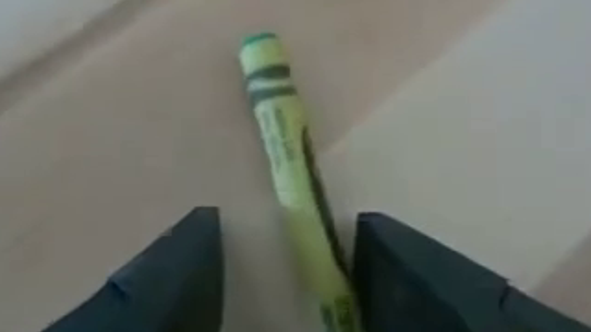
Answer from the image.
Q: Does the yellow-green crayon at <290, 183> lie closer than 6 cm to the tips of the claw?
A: Yes.
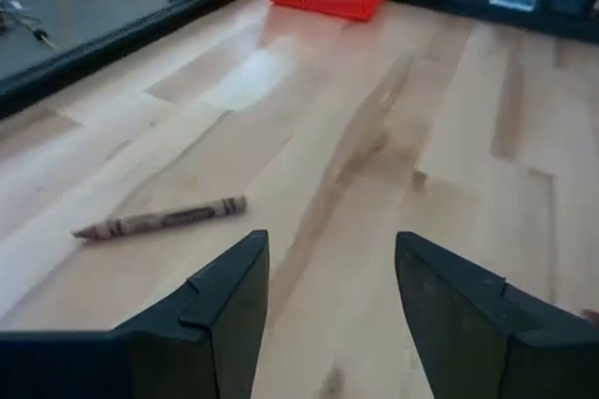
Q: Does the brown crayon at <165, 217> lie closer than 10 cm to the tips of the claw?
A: No.
